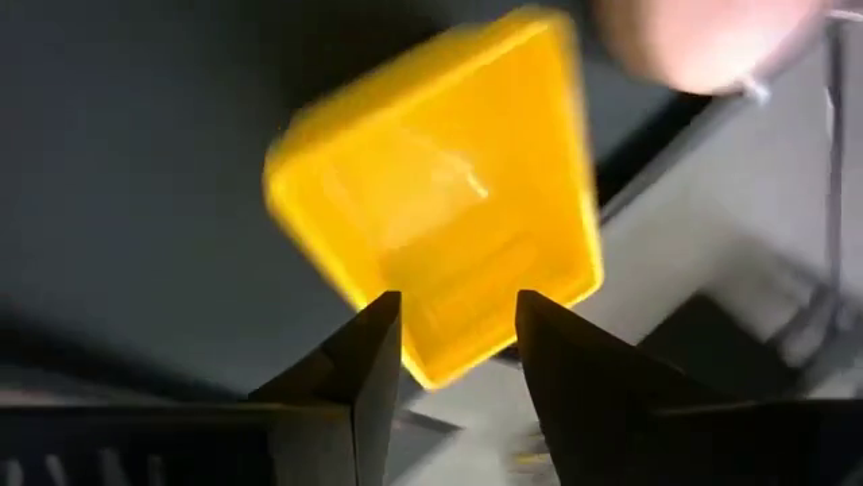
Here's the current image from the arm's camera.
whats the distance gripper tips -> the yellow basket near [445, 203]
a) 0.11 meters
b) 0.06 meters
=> a)
